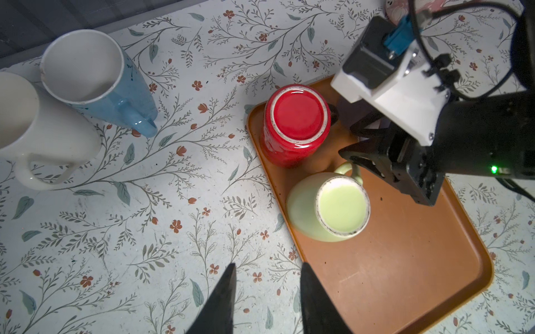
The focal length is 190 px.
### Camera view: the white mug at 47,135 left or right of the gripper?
Hmm, left.

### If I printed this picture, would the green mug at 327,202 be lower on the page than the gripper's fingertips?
No.

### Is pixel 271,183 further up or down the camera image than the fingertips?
Pixel 271,183 is further up in the camera image.

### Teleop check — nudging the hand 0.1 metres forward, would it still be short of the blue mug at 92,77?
Yes.

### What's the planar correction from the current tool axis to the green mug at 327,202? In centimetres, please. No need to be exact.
The gripper should go 6 centimetres to the right and 3 centimetres down.

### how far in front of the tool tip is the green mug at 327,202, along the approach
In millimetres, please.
93 millimetres from the fingertips.

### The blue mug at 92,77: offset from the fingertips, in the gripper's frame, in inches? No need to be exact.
Measured from the fingertips in gripper coordinates, the blue mug at 92,77 lies 9 inches to the left, 3 inches up and 8 inches forward.

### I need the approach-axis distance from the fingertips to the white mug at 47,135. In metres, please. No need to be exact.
I'd say 0.13 metres.

